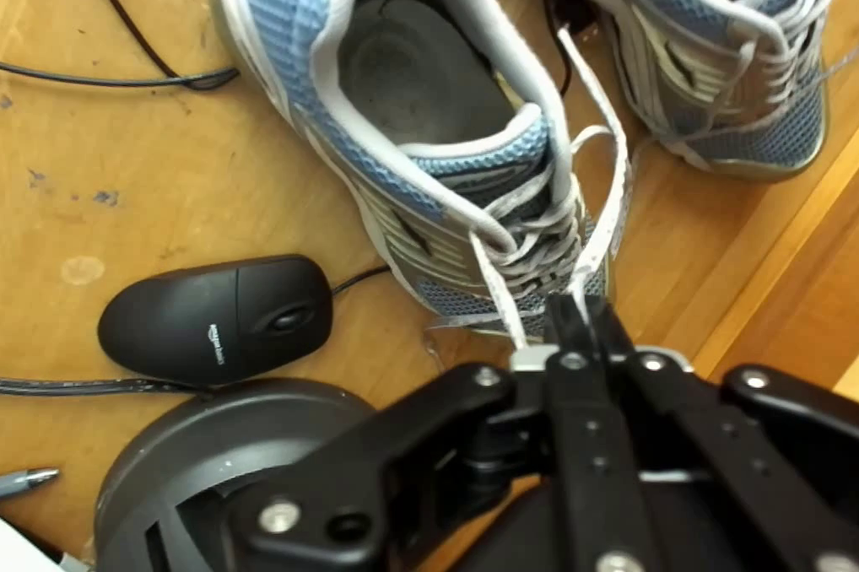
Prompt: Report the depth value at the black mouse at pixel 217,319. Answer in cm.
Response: approx. 28.4 centimeters

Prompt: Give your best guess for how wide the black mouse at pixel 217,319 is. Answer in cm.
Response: approx. 5.9 centimeters

